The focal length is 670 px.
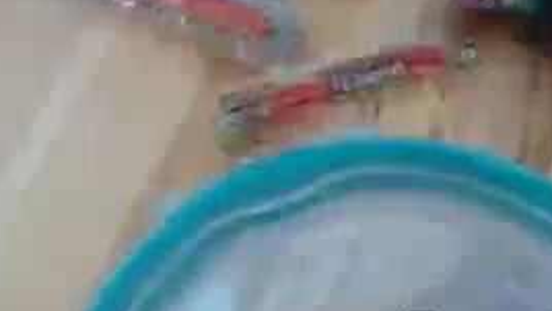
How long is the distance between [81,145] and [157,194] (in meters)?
0.031

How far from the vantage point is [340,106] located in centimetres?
22.8

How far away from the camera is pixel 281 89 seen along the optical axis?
233 millimetres

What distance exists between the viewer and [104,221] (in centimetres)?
21.4

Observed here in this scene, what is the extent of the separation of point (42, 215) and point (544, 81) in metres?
0.168

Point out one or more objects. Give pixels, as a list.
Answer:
- bowl (369, 252)

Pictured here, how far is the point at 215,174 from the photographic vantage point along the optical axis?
219mm

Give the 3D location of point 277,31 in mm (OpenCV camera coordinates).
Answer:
(2, -43, 246)

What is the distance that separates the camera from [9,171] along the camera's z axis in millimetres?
227

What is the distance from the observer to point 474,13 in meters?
0.243

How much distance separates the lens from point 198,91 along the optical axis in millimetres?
236

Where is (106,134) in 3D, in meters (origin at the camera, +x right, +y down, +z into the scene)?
(-0.052, -0.006, 0.231)

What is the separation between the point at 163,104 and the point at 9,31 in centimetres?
6.3

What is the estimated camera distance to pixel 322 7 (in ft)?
0.819
